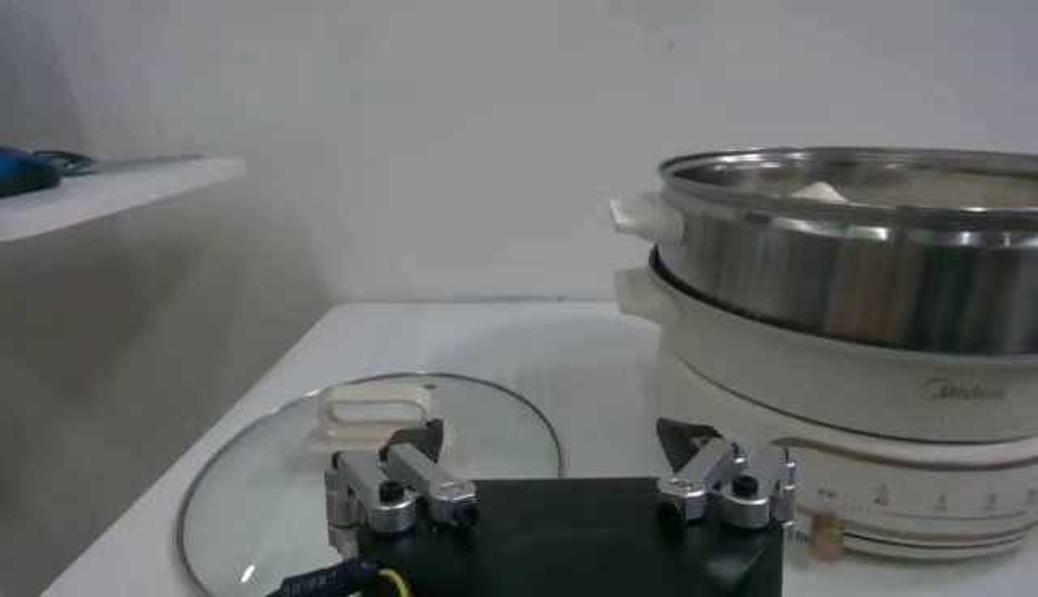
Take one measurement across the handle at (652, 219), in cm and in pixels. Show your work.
Real size ≈ 4.7 cm
Edges: (612, 219), (681, 219)
Apparent size = 681 - 612 = 69 px
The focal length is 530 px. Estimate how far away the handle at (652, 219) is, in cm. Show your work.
Distance from the camera = focal length * real size / apparent size = 530 * 4.7 / 69 = 36.1 cm
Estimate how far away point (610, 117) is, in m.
0.662
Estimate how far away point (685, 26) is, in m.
0.622
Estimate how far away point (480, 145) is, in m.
0.681
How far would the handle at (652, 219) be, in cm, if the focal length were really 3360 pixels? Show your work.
Distance from the camera = focal length * real size / apparent size = 3360 * 4.7 / 69 = 228.9 cm
